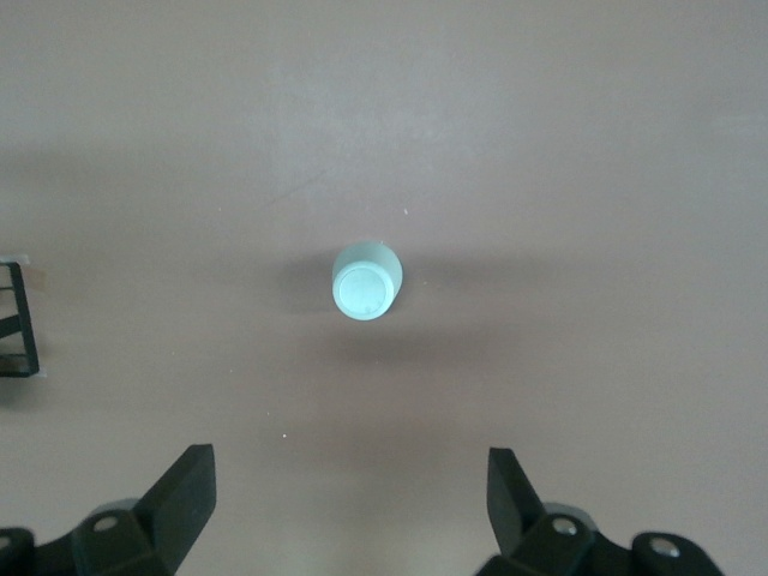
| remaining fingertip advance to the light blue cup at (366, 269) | 26.3 cm |
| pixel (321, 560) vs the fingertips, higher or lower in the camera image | lower |
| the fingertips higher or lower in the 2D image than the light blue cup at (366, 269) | lower |
